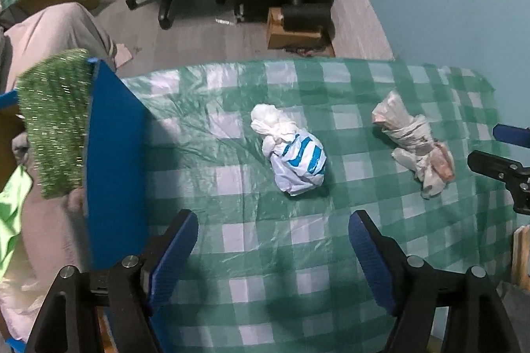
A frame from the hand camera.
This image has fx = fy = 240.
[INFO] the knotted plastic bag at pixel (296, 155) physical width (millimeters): 50
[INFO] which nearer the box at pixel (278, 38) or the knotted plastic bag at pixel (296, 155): knotted plastic bag
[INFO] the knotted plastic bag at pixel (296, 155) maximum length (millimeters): 89
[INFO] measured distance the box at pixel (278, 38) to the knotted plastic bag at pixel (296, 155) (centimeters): 97
